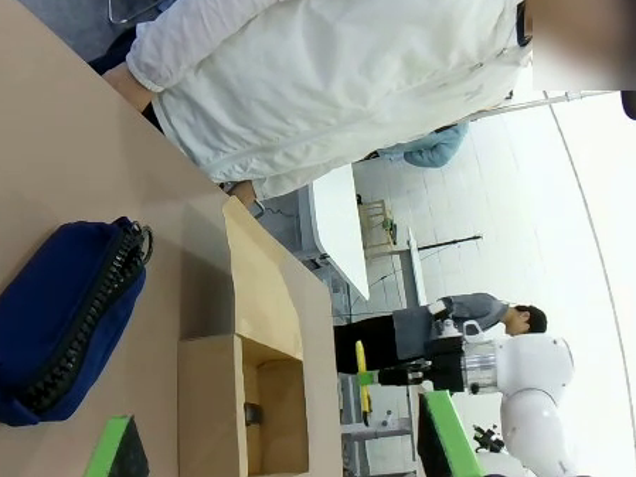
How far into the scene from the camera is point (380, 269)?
4530mm

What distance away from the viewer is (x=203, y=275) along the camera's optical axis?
2.386ft

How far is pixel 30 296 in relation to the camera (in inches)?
14.15

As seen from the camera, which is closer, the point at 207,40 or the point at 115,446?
the point at 115,446

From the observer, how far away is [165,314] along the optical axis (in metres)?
0.615

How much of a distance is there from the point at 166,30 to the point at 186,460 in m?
0.570

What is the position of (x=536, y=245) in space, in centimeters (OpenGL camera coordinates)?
(198.6, -4.4, -439.2)

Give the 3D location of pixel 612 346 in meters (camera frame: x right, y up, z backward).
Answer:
(2.555, -0.877, -3.859)

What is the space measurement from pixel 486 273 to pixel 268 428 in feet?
13.144

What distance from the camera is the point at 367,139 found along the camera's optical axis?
0.863m

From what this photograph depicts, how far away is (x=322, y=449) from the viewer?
3.436 feet

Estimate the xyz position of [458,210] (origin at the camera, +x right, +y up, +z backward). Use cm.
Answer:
(133.4, 27.6, -476.0)

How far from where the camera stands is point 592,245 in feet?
13.814

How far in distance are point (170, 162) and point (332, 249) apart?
2.614 ft

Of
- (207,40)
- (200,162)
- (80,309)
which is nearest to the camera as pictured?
(80,309)

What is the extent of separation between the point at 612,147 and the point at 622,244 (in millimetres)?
992

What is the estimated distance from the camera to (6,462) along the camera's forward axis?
0.334m

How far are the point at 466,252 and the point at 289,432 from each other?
4.064 meters

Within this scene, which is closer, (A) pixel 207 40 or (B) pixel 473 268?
(A) pixel 207 40

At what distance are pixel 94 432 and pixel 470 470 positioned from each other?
0.447 m

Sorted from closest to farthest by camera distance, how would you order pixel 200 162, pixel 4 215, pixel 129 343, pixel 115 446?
pixel 115 446 < pixel 4 215 < pixel 129 343 < pixel 200 162

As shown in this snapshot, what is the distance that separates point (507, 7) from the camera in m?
0.677

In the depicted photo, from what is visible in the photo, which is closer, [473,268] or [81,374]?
[81,374]
